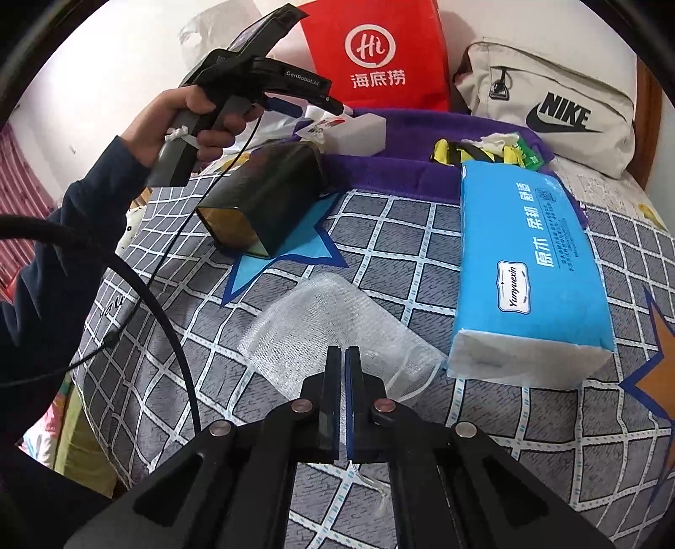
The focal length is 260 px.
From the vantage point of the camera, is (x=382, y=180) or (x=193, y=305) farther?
(x=382, y=180)

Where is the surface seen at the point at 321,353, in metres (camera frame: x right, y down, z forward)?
(-0.013, 0.041, 0.156)

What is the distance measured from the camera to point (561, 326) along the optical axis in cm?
8.0

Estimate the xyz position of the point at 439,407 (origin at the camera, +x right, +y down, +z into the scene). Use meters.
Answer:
(0.053, 0.066, 0.124)

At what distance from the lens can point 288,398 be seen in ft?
0.47

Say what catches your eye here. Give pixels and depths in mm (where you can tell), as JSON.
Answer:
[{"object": "checked bed", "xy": [422, 254], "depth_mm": 194}, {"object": "white mesh bag", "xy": [329, 334]}]

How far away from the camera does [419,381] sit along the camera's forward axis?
0.444 ft

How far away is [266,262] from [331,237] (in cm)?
6.3

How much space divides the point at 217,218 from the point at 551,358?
0.866ft

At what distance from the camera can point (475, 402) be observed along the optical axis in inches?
4.72

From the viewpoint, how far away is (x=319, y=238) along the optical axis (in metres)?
0.23

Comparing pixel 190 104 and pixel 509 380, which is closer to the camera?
pixel 509 380

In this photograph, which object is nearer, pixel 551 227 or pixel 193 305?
pixel 551 227

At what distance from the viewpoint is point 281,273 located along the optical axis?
0.21 meters

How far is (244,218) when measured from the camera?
0.636ft

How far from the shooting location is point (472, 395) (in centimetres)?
12.3

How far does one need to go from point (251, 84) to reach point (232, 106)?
0.03 metres

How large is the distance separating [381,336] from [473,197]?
0.349ft
